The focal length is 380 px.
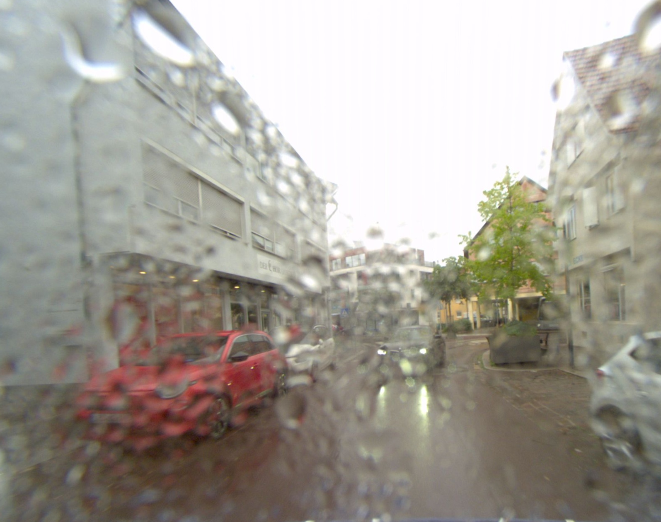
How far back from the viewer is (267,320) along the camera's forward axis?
17.0 metres

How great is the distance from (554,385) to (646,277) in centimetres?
483

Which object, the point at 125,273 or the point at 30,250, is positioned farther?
the point at 125,273

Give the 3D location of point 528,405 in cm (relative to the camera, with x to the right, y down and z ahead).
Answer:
(378, 273, 646)

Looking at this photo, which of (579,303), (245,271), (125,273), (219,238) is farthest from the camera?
(579,303)

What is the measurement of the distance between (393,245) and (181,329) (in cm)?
4775

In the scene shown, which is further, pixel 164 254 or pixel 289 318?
pixel 289 318

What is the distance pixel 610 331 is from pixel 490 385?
626 centimetres

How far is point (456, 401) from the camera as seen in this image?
7.33m

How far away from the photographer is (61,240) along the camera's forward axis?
363 inches

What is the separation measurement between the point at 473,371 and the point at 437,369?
137 centimetres

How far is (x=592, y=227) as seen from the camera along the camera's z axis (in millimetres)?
12856

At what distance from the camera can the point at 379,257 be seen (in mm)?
54717

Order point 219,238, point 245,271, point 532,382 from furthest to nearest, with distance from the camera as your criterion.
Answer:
point 245,271 > point 219,238 > point 532,382

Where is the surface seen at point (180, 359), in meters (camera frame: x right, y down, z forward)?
(-2.65, 1.79, 6.93)

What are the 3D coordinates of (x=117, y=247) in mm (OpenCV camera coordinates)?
(-4457, -204, 8846)

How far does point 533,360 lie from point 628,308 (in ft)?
11.3

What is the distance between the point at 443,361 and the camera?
48.0ft

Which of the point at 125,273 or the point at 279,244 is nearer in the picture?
the point at 125,273

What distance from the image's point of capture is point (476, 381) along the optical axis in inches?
377

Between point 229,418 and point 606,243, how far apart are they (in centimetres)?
1310

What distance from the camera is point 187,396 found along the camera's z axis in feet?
15.9

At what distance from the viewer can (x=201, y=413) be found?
4.83 metres
